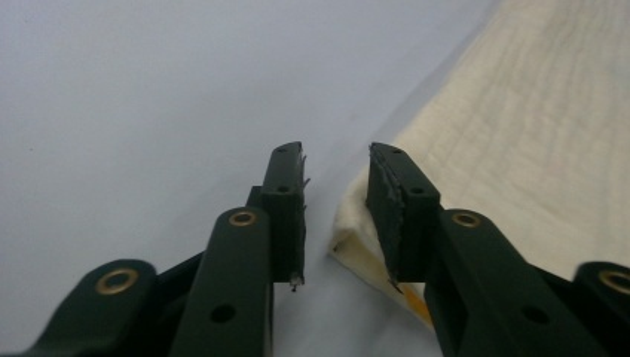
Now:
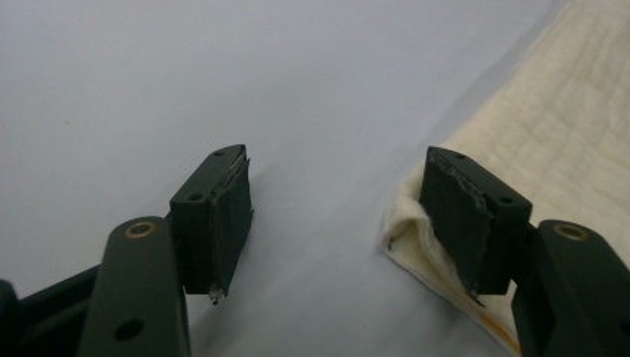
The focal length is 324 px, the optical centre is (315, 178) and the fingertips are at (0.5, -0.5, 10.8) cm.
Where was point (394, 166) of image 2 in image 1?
[343, 170]
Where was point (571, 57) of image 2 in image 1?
[492, 65]
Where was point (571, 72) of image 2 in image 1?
[493, 78]
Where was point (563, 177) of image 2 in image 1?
[488, 175]
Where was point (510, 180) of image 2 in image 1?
[445, 178]
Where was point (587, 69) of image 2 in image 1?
[507, 75]
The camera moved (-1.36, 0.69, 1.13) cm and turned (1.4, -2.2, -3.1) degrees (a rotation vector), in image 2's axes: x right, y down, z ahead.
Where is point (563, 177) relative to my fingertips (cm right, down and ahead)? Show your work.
Same point in image 1: (488, 175)
Lens distortion: small
Without the rotation = (488, 175) rotated by (-1.4, 2.2, 3.1) degrees = (504, 193)
Disparity in x = 504 - 563 = -59 px
Pixels from centre = 504 - 315 = 189 px
Depth = (focal length × move right - pixels from centre × move ahead) / disparity = (324 × (-1.36) - 189 × 1.13) / (-59) = (-440.64 - 213.57) / (-59) = -654.21 / (-59) = 11.1 cm
Right of the camera = (x - centre x) × depth / focal length = (563 - 315) × 11.1 / 324 = 8.5 cm
Down from the camera = (y - centre y) × depth / focal length = (177 - 178) × 11.1 / 324 = 0.0 cm
From the fingertips = (right, down, depth) - fingertips = (8.5, 0.0, 11.1) - (0.5, -0.5, 10.8) = (8.0, 0.5, 0.3) cm
If I closed now, would that point be between the fingertips? no
